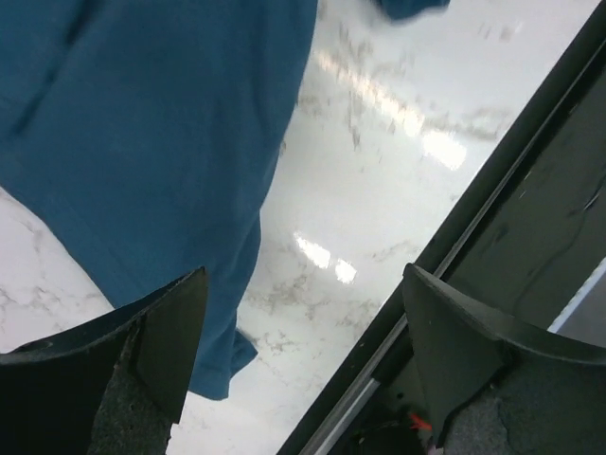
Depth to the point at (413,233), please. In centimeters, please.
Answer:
~29.4 cm
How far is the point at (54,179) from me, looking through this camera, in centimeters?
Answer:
~23.5 cm
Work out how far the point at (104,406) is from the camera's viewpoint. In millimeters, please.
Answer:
~74 mm
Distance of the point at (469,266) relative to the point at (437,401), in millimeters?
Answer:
~221 mm
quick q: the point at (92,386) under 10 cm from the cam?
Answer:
yes
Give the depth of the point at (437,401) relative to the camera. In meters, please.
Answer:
~0.109 m
